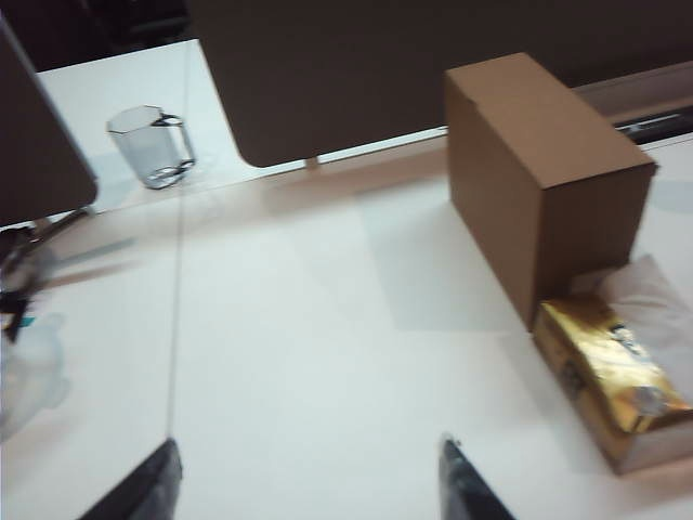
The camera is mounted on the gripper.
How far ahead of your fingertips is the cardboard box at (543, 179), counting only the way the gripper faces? Approximately 0.293 m.
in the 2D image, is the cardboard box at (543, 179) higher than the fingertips Yes.
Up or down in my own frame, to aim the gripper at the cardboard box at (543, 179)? You'd move down.
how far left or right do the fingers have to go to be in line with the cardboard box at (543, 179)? 0.148 m right or so.
